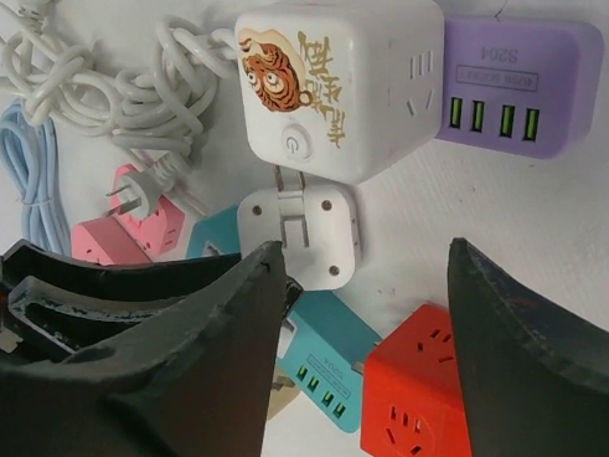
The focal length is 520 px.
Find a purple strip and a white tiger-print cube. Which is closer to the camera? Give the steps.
Purple strip: at (520, 83), depth ~ 19.2 cm
White tiger-print cube: at (340, 95), depth ~ 16.5 cm
Depths: 16.5 < 19.2
Closer: white tiger-print cube
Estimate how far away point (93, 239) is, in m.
0.43
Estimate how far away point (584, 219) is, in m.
0.22
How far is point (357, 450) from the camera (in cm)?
35.8
